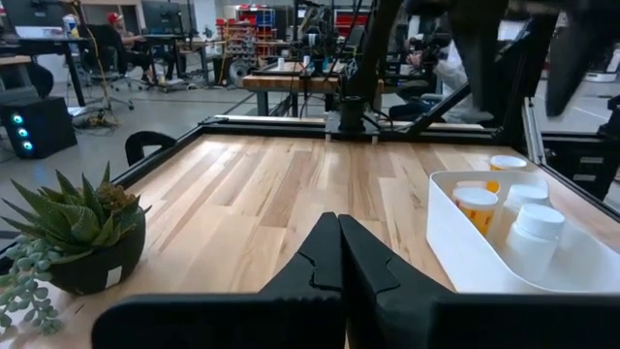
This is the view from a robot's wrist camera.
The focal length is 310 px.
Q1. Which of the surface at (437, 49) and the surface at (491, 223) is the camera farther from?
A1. surface at (437, 49)

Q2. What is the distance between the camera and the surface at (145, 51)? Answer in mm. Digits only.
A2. 4527

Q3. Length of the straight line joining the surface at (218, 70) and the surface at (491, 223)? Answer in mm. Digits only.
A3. 5097

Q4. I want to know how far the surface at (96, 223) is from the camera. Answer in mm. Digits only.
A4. 268

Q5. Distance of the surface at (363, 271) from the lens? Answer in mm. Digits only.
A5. 70

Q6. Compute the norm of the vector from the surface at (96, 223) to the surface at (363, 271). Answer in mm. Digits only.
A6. 280

